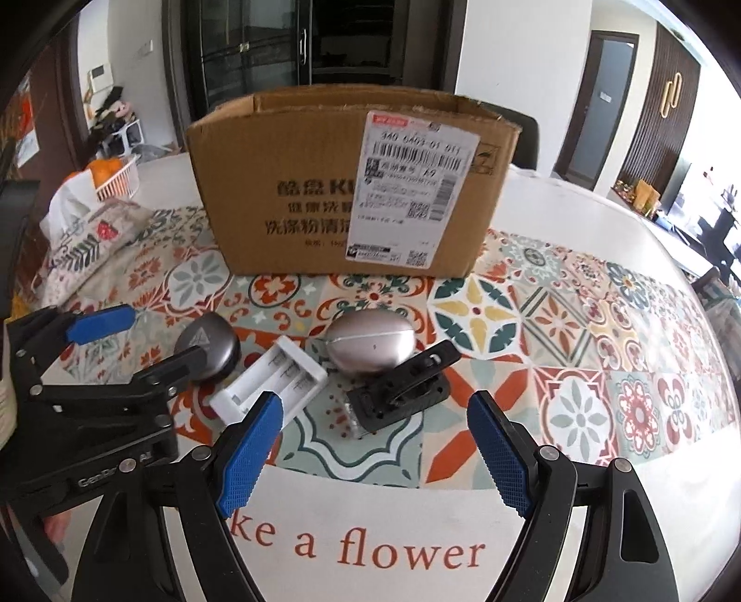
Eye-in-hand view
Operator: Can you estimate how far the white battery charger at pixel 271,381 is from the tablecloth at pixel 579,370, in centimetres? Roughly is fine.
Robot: It comes to 26 cm.
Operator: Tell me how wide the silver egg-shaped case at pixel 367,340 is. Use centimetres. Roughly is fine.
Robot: It measures about 6 cm.
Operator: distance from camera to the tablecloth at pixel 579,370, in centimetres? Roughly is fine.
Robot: About 21 cm from the camera.
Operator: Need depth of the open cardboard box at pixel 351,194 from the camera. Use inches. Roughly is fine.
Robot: Its depth is about 8 in.
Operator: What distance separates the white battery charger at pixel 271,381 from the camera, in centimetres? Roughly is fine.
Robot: I'd say 19 cm.
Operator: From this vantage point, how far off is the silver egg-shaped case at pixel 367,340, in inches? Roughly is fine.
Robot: The depth is 7 in.
